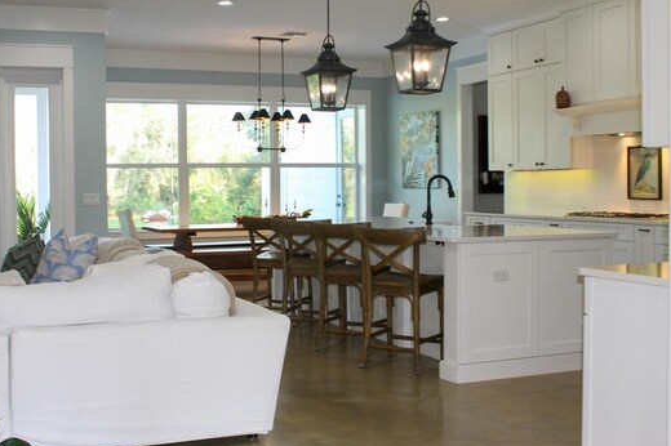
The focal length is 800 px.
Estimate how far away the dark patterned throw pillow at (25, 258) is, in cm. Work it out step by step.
Endpoints: (39, 234), (21, 277)
Actual span ≈ 30.7 cm
Span in pixels = √((39 - 21)² + (277 - 234)²) = 47 px
Distance = focal length · actual span / span in pixels = 800 · 30.7 / 47 = 522.6 cm
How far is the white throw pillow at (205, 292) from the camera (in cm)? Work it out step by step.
Endpoints: (171, 294), (230, 294)
Actual span ≈ 26.0 cm
Span in pixels = 230 - 171 = 59 px
Distance = focal length · actual span / span in pixels = 800 · 26.0 / 59 = 352.5 cm
